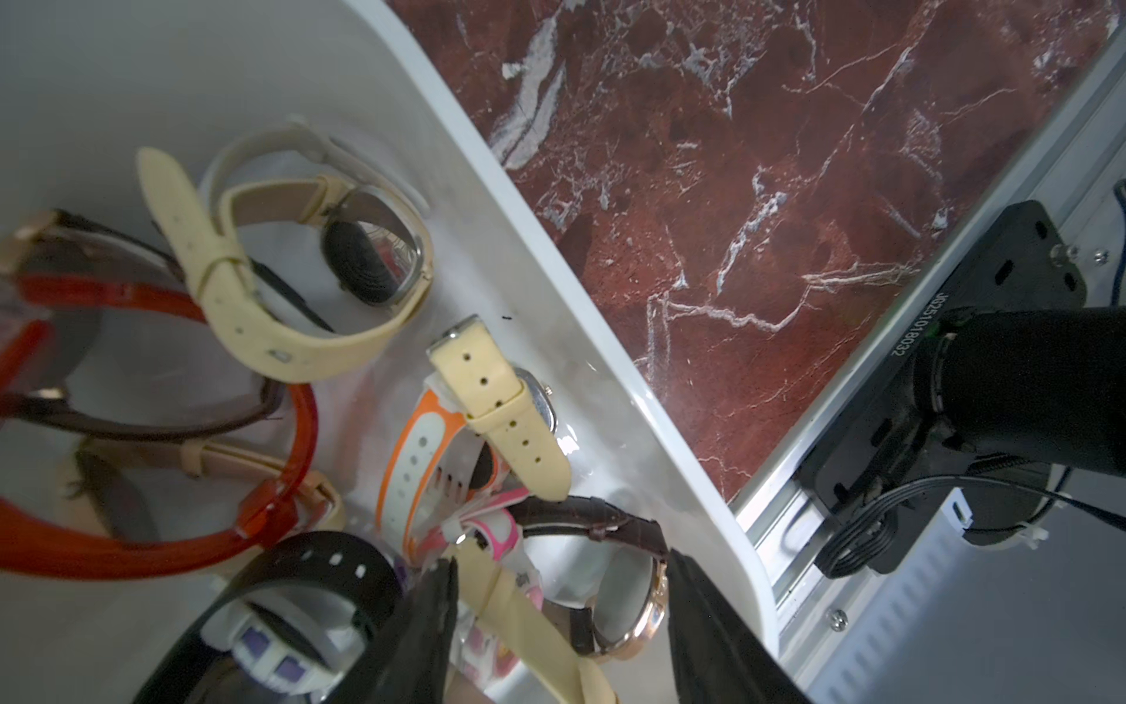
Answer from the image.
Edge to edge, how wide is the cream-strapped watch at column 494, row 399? about 1.6 cm
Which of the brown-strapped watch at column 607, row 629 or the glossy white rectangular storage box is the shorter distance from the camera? the glossy white rectangular storage box
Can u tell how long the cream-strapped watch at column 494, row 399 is about 5.5 cm
